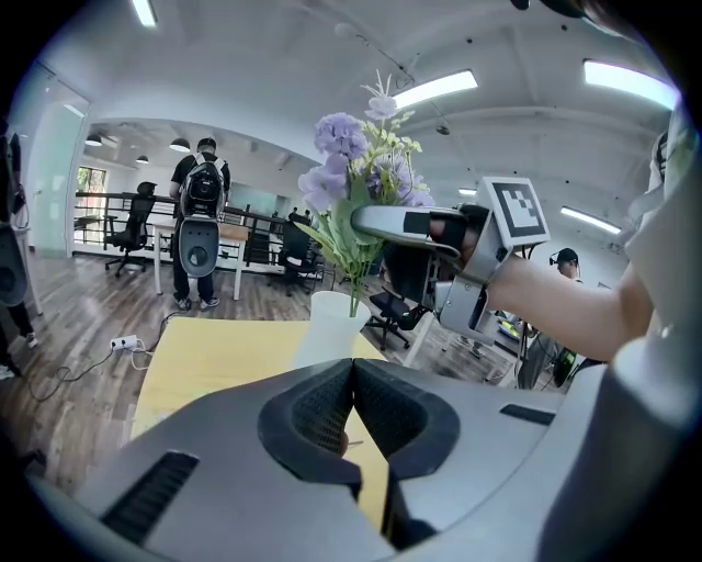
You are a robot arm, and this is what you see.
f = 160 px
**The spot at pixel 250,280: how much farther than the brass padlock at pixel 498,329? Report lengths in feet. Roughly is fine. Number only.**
not visible

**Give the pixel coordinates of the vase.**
327,326

